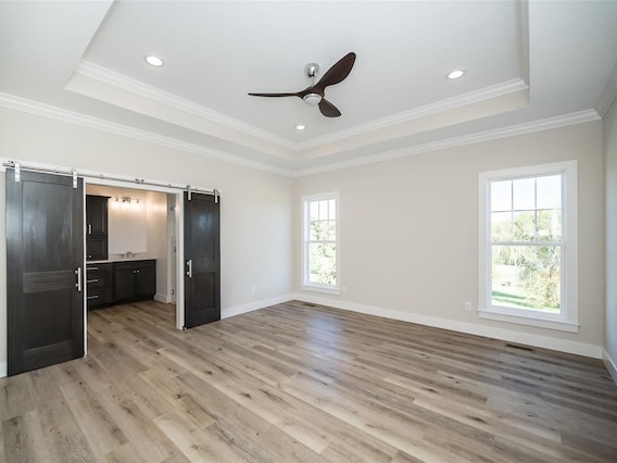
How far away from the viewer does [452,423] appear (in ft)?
7.26

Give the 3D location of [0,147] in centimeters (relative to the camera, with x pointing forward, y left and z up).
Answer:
(276, 320, 87)

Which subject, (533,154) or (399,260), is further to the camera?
(399,260)

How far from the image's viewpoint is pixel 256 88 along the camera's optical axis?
129 inches

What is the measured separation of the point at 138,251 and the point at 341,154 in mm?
5007

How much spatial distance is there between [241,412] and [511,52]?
401cm

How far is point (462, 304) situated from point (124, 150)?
5.27 meters

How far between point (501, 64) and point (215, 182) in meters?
4.08

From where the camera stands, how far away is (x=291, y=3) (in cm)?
212

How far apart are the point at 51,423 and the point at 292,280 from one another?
15.0ft

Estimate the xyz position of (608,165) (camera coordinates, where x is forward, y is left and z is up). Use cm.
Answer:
(323, -324, 71)

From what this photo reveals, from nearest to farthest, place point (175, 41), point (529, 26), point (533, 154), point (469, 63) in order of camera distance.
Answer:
point (529, 26), point (175, 41), point (469, 63), point (533, 154)

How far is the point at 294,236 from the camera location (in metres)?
6.36

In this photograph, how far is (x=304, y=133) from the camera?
15.5 ft

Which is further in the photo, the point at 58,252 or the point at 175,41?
the point at 58,252

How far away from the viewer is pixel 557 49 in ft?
7.61

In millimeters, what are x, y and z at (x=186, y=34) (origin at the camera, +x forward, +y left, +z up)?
(2393, 1065, 1709)

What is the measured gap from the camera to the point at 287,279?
621 cm

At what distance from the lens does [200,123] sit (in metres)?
3.83

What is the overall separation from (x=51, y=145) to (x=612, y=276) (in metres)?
6.30

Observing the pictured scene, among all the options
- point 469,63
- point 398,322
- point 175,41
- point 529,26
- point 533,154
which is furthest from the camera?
point 398,322

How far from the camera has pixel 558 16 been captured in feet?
6.49
